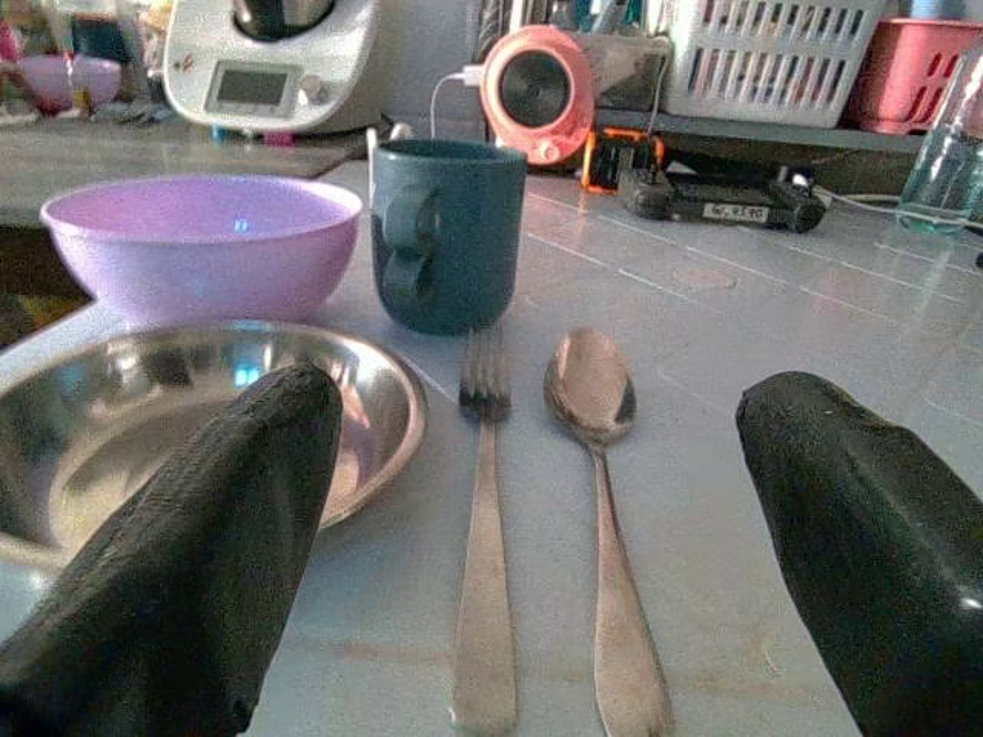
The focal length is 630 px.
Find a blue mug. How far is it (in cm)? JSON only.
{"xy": [446, 195], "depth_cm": 27.8}
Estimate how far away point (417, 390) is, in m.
0.222
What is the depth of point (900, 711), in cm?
6.4
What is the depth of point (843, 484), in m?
0.071
